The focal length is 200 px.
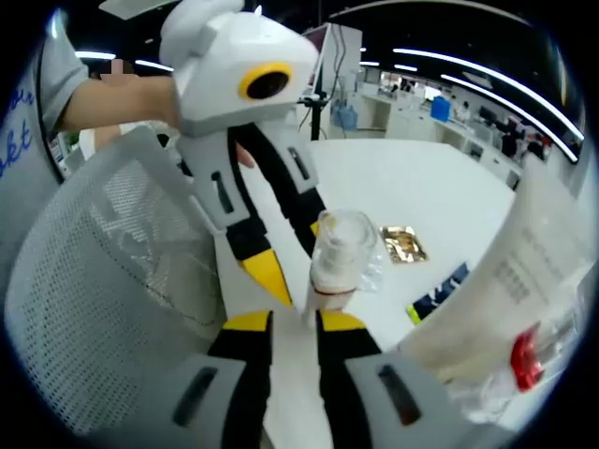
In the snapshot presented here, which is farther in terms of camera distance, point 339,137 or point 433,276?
point 339,137

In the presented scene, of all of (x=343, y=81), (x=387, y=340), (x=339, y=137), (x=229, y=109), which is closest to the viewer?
(x=229, y=109)

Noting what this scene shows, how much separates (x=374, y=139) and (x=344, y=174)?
1.083 feet

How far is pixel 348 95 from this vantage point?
304.7 centimetres

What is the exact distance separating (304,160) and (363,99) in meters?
3.688

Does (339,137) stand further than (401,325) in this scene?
Yes

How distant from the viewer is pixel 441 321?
0.263ft

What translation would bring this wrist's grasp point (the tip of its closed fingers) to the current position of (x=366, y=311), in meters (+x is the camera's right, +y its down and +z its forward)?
(0.060, 0.034, 0.048)

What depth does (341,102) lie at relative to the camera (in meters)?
3.285

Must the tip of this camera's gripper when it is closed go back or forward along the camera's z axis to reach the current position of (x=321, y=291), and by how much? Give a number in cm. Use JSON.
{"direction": "back", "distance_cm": 2.5}

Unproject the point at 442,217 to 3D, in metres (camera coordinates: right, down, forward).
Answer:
(0.273, -0.010, 0.292)

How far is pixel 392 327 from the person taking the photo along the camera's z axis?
15.9 cm

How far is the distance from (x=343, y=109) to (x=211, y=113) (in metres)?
3.589

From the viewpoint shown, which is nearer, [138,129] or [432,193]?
[138,129]

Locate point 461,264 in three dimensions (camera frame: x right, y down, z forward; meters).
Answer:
(0.250, 0.062, 0.211)

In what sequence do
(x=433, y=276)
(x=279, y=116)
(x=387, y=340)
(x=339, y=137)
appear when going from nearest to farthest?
(x=279, y=116) → (x=387, y=340) → (x=433, y=276) → (x=339, y=137)

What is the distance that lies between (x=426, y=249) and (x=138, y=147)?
0.409 meters

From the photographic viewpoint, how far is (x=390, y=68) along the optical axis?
3.615 m

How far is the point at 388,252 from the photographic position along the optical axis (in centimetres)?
23.5

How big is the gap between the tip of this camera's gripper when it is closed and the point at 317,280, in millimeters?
37

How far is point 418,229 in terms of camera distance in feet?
0.875

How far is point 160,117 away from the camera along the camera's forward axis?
114mm

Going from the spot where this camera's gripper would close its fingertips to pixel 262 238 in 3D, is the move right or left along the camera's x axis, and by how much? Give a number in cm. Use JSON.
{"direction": "left", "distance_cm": 3.1}

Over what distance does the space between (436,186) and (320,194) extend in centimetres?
30.4

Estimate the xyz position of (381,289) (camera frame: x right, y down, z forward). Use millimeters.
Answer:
(95, 73, 194)

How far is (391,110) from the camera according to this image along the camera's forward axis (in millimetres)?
2300

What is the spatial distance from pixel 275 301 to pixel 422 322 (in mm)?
137
